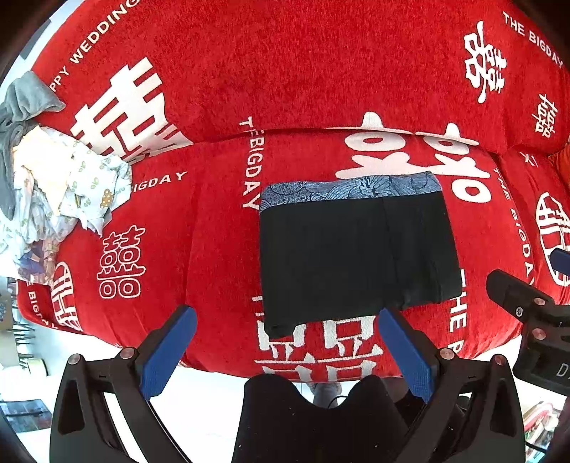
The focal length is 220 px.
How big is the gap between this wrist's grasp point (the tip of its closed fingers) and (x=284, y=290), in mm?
141

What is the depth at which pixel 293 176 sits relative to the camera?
1.321ft

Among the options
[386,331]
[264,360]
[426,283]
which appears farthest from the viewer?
[264,360]

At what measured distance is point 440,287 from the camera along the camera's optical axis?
0.763ft

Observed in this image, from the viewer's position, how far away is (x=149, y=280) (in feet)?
1.284

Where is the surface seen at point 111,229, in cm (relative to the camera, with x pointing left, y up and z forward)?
(46.3, 3.4, 44.3)

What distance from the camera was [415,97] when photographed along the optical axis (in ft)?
1.022

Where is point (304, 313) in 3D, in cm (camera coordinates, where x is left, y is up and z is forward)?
(-2.1, -8.6, 25.7)

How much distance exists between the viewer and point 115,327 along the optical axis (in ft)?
1.257

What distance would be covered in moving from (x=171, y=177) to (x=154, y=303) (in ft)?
0.991

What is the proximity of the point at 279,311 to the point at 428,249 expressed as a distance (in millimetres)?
212

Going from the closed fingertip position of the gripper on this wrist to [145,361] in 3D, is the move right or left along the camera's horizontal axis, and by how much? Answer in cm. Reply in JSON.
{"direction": "left", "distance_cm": 5.7}

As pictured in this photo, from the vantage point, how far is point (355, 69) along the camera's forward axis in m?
0.292

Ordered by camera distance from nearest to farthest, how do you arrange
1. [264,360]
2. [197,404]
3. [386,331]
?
[386,331]
[264,360]
[197,404]

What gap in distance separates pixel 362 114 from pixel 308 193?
0.228 metres

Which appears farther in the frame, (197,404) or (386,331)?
(197,404)

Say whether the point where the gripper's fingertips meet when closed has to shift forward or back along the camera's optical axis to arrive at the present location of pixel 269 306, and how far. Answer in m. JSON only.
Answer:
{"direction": "forward", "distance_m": 0.136}

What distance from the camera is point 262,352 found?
1.096 feet

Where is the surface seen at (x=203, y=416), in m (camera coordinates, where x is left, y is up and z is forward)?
(0.419, -0.873, 0.780)

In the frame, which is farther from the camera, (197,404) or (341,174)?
(197,404)

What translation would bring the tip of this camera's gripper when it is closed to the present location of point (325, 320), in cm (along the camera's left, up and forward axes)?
(-4.8, -6.0, 12.3)

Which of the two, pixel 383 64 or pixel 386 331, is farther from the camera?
pixel 383 64

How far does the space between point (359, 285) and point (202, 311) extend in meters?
0.277

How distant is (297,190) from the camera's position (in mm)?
307

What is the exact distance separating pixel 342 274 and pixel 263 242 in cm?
11.1

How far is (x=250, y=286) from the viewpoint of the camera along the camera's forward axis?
35.7 cm

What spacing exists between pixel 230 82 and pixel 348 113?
0.775ft
